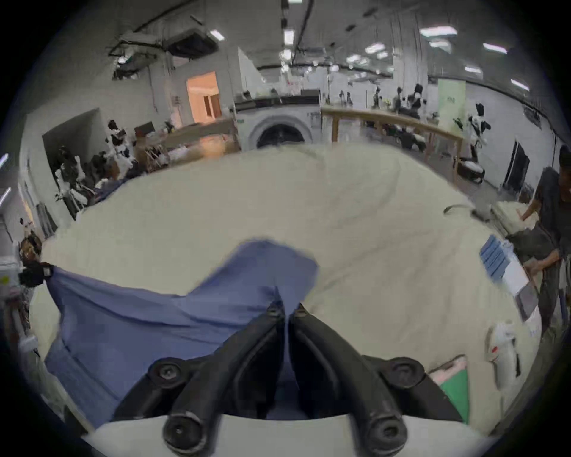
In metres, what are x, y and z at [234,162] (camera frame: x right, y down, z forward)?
(-0.211, -0.274, 0.643)

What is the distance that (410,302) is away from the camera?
179 millimetres

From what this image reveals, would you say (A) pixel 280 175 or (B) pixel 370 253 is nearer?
(B) pixel 370 253

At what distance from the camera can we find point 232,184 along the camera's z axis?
47.3cm

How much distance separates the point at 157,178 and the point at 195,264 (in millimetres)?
717

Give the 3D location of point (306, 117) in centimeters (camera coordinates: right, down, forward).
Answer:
(14.4, -75.0, 98.0)

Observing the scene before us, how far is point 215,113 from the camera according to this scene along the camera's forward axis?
4691 millimetres

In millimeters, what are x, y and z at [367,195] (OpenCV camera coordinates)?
(199, -80, 375)

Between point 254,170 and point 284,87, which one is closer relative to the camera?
point 254,170

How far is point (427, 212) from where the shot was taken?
31.6 centimetres

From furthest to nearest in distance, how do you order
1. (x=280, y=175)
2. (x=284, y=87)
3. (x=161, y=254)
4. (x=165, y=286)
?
(x=284, y=87)
(x=280, y=175)
(x=161, y=254)
(x=165, y=286)

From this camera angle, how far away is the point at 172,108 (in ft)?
12.427

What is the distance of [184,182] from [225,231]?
395 mm

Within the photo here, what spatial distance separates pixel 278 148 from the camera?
0.732 m

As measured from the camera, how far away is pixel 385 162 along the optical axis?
547 mm

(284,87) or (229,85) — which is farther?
(284,87)

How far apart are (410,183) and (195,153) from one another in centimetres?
188.4

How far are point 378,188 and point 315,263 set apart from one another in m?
0.298

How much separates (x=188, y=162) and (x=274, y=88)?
608.7cm

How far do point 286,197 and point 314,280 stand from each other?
22.2 cm

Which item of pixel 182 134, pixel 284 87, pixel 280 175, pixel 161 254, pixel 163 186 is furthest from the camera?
pixel 284 87

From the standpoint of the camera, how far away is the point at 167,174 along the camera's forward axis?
2.280 ft

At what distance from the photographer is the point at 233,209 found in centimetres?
37.2
